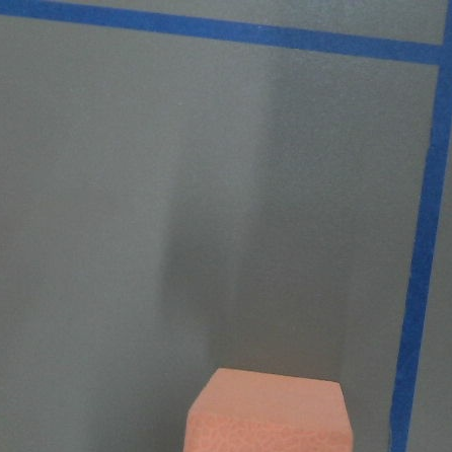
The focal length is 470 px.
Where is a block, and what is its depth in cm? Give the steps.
Position in the image: (260, 430)
Endpoints: (186, 427), (350, 427)
Span in the image = 350 - 186 = 164 px
Actual span: about 6.0 cm
Distance = focal length * actual span / span in the image = 470 * 6.0 / 164 = 17.2 cm
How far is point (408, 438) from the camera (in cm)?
23.0
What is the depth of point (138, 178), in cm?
24.0
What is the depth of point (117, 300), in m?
0.240
